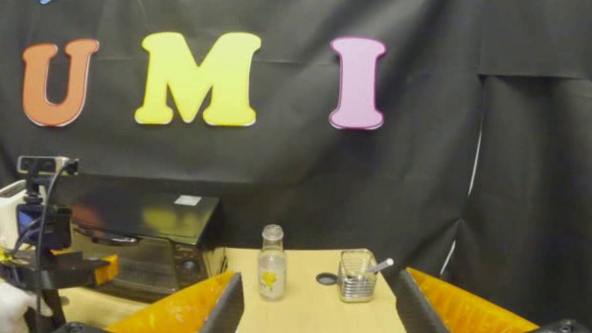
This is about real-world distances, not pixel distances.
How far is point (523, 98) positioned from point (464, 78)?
229 millimetres

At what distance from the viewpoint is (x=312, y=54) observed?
2.674 ft

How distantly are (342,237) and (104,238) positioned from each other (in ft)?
2.257

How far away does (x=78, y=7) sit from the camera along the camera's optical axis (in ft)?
2.144

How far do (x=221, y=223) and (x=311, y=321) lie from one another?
1.052ft

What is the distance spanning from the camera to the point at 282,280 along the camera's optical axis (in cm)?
58.5

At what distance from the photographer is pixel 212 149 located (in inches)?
33.28

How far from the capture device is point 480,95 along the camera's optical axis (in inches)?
34.59

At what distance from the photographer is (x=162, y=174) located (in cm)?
84.3

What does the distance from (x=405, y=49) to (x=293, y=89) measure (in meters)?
0.364

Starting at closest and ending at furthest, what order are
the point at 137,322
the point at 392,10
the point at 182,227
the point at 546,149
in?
the point at 137,322 → the point at 182,227 → the point at 546,149 → the point at 392,10

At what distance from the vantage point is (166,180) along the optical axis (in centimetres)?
84.7

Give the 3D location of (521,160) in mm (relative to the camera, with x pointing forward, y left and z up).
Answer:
(701, -636, 16)

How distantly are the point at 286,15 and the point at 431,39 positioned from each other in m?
0.462

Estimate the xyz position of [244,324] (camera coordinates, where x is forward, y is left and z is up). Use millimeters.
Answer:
(502, 100, -337)

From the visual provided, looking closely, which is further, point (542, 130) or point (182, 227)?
point (542, 130)

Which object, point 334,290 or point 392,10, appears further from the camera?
point 392,10

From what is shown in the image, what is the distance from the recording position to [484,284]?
78.6 centimetres

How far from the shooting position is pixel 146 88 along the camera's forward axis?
30.99 inches

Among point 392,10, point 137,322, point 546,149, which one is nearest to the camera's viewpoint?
point 137,322

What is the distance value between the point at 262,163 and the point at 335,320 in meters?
0.509

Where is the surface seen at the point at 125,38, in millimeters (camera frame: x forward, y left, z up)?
(738, 515, 423)
